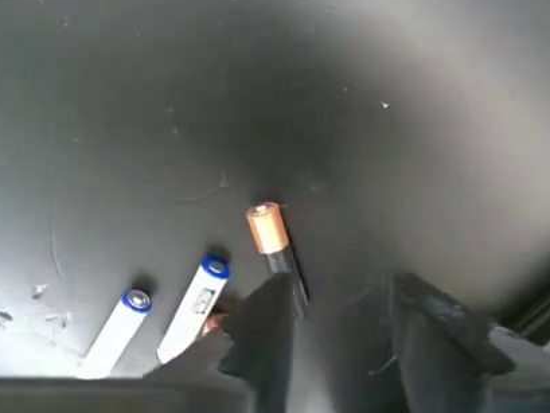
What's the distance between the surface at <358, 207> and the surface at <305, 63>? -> 4.9 cm
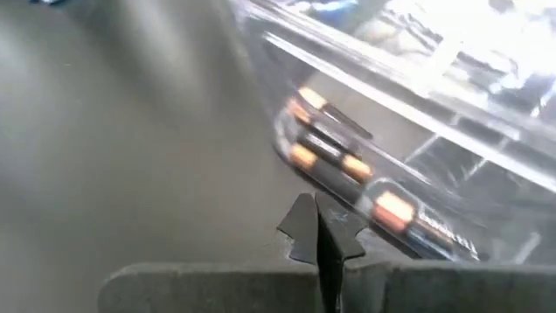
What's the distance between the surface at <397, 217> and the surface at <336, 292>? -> 8.0 cm
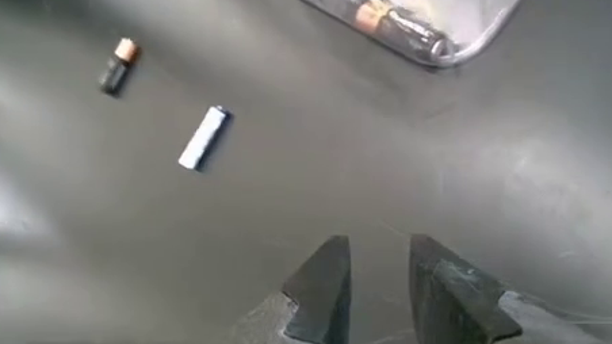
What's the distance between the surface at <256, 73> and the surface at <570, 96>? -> 18.1 cm
